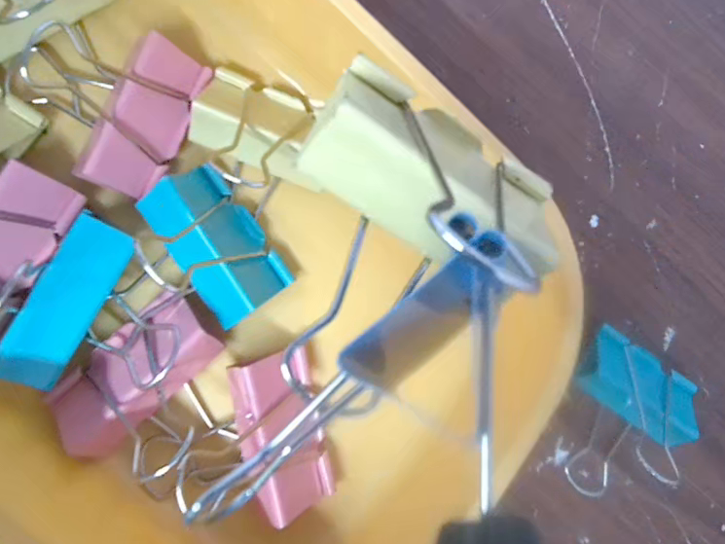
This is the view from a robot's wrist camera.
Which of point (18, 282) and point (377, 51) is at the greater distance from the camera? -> Point (18, 282), it's more distant.
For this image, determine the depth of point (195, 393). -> I'd say 255 mm.
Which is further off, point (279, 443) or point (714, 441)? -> I'd go with point (714, 441).
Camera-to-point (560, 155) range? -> I'd say 286 mm.
